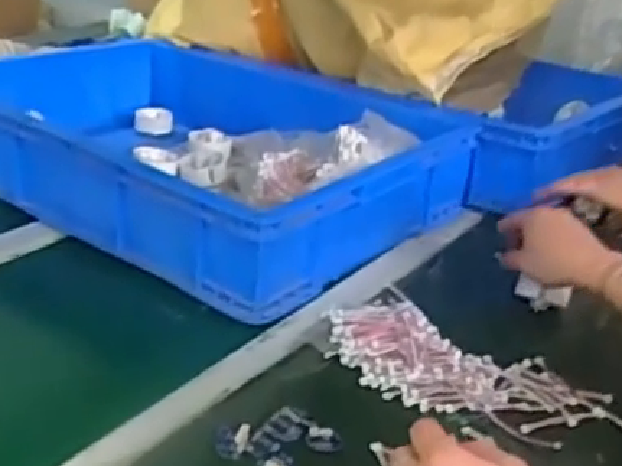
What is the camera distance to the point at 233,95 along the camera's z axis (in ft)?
4.55

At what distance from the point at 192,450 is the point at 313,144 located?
514mm

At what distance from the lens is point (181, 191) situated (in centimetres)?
90.2

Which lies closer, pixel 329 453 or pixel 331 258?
pixel 329 453

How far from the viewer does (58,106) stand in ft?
4.10

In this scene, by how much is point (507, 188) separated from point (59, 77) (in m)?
0.62

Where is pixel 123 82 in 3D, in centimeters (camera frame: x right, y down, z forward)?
(-28.1, -22.5, 137.2)

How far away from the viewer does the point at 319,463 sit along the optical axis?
691 millimetres

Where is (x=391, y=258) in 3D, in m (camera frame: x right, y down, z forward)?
(0.089, 0.029, 1.016)

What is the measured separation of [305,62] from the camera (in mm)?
1347

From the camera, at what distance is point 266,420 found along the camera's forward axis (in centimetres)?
72.5

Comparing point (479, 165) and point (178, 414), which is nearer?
point (178, 414)

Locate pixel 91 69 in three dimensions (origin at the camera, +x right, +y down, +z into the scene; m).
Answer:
(-0.317, -0.236, 1.322)

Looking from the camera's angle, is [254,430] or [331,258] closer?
[254,430]

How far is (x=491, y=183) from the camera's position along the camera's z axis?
3.749 feet

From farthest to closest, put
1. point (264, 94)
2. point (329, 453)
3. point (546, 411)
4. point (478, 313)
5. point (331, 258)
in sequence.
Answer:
1. point (264, 94)
2. point (478, 313)
3. point (331, 258)
4. point (546, 411)
5. point (329, 453)

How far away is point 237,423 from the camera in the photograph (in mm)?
704

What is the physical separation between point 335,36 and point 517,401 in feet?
2.03

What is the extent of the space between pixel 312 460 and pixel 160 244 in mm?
325

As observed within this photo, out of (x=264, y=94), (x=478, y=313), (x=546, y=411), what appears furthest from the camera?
(x=264, y=94)

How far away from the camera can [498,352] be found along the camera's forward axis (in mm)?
1038

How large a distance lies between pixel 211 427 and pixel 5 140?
519 millimetres

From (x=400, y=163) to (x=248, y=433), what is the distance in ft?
1.32
